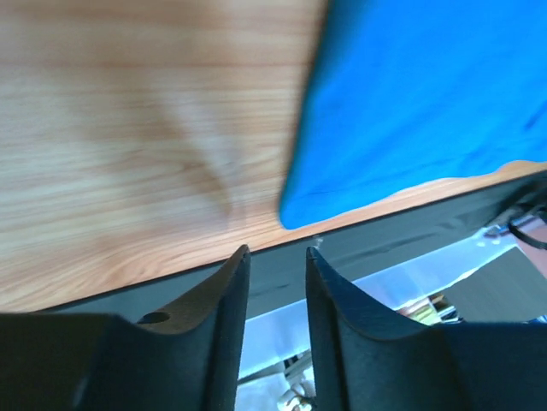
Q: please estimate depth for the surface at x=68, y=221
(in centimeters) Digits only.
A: 10.8
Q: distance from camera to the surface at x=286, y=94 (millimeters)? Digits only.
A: 102
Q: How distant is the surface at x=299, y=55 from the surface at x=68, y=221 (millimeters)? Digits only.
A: 90
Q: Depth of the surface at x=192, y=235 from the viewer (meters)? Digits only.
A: 0.148
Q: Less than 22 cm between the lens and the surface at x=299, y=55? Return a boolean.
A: true
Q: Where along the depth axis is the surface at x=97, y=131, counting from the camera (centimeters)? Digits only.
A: 8.6
